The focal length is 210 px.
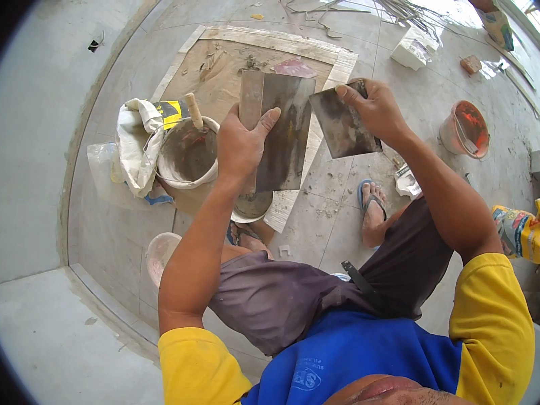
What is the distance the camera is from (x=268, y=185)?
36.2 centimetres

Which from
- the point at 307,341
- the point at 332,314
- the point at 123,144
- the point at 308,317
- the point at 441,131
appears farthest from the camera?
the point at 441,131

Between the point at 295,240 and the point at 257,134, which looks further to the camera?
the point at 295,240

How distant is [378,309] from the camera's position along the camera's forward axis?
37.5 cm

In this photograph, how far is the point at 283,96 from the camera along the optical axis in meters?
0.28

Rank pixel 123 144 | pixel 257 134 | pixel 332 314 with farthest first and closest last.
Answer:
1. pixel 123 144
2. pixel 332 314
3. pixel 257 134

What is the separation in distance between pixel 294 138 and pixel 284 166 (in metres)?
0.05

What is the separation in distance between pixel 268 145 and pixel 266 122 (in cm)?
4.4

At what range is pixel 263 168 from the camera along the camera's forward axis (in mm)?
342

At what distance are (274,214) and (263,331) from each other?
41.6 centimetres

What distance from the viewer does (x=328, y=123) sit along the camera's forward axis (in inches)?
12.04

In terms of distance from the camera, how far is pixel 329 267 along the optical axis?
0.72 meters

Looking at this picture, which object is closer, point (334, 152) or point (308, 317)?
point (334, 152)

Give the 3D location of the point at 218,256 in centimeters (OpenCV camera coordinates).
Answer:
(-7.6, 7.9, 29.3)

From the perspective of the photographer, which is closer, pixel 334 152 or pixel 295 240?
pixel 334 152

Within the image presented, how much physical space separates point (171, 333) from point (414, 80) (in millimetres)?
1158

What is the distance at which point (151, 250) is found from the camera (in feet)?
2.20

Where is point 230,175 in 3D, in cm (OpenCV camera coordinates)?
(-5.3, -3.5, 27.2)

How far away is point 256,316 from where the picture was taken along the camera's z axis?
0.35 m

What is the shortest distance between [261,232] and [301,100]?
0.54 metres

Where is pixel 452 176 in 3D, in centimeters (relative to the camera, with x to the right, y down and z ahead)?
(25.2, -3.8, 20.3)

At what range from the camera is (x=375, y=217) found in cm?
63.2

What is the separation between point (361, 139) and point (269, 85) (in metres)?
0.17
